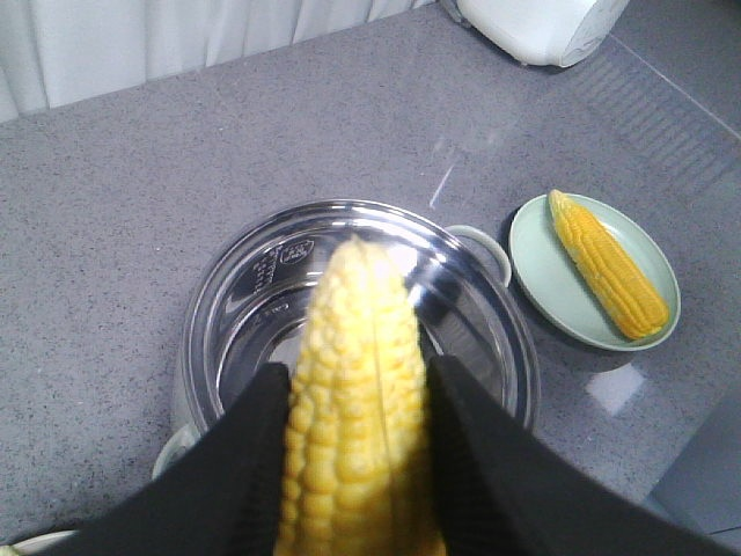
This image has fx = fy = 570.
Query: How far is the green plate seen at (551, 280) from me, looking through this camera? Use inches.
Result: 23.4 inches
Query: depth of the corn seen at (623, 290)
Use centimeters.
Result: 57.0 centimeters
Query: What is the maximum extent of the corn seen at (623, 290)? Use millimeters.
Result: 185 millimeters
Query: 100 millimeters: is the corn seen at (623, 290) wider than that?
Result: no
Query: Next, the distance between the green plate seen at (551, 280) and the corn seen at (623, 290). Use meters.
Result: 0.067 meters
